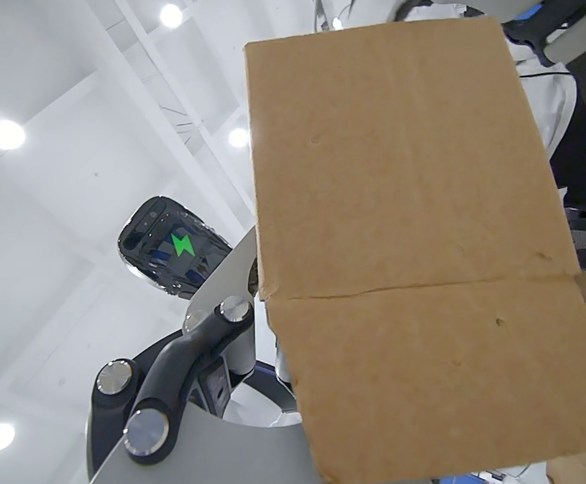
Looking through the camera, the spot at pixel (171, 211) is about 22.7 inches away.
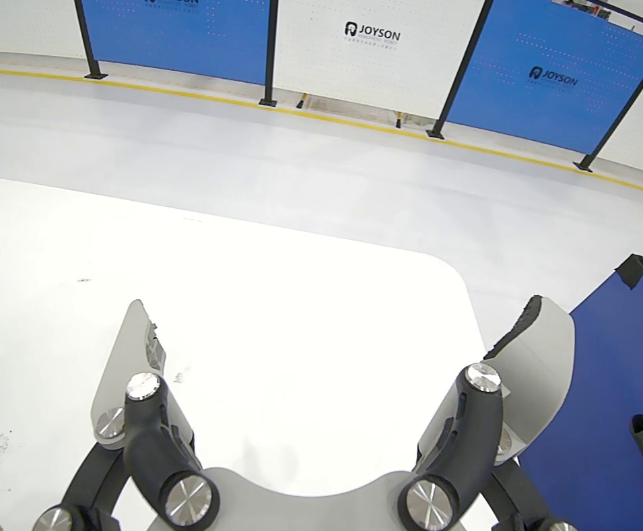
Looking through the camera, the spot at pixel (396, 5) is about 85.9 inches away.
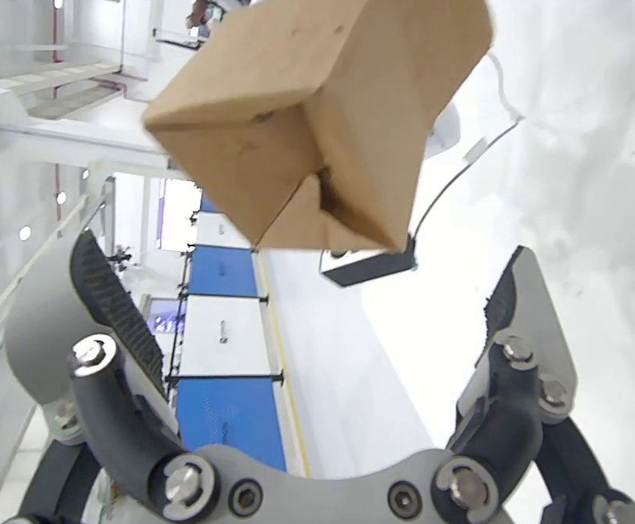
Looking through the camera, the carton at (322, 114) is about 4.8 inches away.
